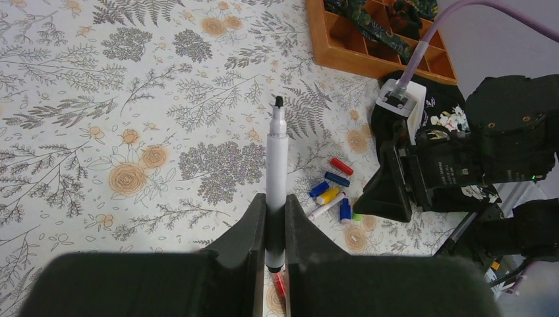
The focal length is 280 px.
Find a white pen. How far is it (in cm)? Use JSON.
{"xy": [278, 140], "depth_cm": 11.4}
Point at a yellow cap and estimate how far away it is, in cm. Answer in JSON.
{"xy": [325, 198], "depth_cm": 41.9}
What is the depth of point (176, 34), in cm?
43.5
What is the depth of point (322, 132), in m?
0.480
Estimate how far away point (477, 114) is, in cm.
24.1
